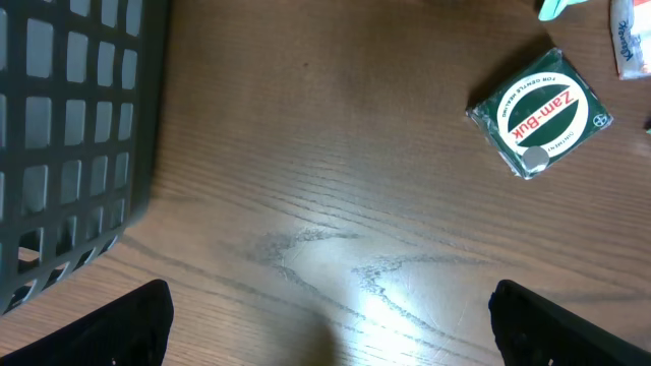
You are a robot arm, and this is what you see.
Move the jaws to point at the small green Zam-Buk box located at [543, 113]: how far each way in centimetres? 14.2 cm right; 1.9 cm up
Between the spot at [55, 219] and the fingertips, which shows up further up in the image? The spot at [55, 219]
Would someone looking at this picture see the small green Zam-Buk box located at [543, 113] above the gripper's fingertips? Yes
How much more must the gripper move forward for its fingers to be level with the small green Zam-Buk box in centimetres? About 14.3 cm
